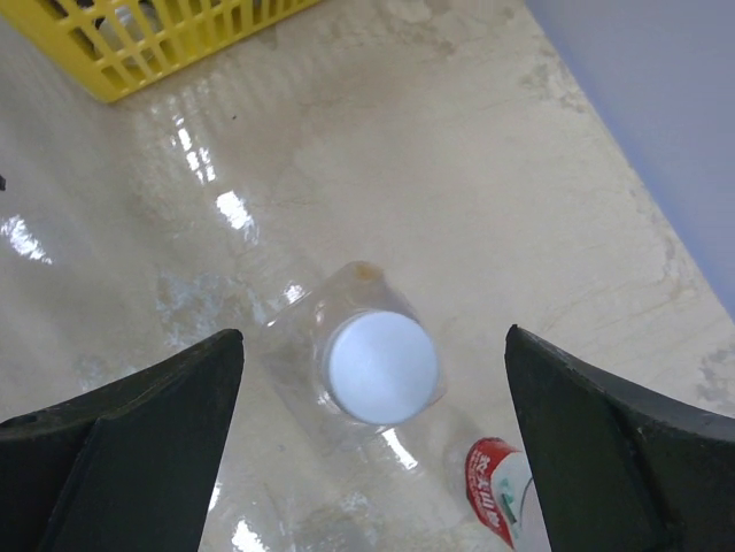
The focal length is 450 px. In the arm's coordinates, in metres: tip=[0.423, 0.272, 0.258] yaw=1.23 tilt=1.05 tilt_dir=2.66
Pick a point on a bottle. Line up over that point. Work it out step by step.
Bottle: at (348, 355)
Going straight down, the gripper lands at: (369, 337)
Error right in the picture ≈ -0.007 m
Error up in the picture ≈ -0.006 m
Picture right, in the arm's axes = (cos(yaw), sin(yaw)) = (cos(1.23), sin(1.23)) = (0.334, 0.942)
Picture up, in the arm's axes = (-sin(yaw), cos(yaw)) = (-0.942, 0.334)
Move = error right * picture right + error up * picture up = -0.007 * (0.334, 0.942) + (-0.006) * (-0.942, 0.334) = (0.003, -0.009) m
Target = tip + move = (0.423, 0.272) + (0.003, -0.009) = (0.426, 0.263) m
Length of the move = sqrt(0.003^2 + (-0.009)^2) = 0.009 m
Already lined up (within 0.02 m)? 0.009 < 0.02, so yes
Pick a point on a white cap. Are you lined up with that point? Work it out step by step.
White cap: at (381, 361)
Going straight down, the gripper lands at: (369, 337)
Error right in the picture ≈ 0.005 m
Error up in the picture ≈ -0.008 m
Picture right, in the arm's axes = (cos(yaw), sin(yaw)) = (cos(1.23), sin(1.23)) = (0.334, 0.942)
Picture up, in the arm's axes = (-sin(yaw), cos(yaw)) = (-0.942, 0.334)
Move = error right * picture right + error up * picture up = 0.005 * (0.334, 0.942) + (-0.008) * (-0.942, 0.334) = (0.009, 0.002) m
Target = tip + move = (0.423, 0.272) + (0.009, 0.002) = (0.432, 0.274) m
Length of the move = sqrt(0.009^2 + 0.002^2) = 0.009 m
Lined up (within 0.02 m)? 0.009 < 0.02, so yes
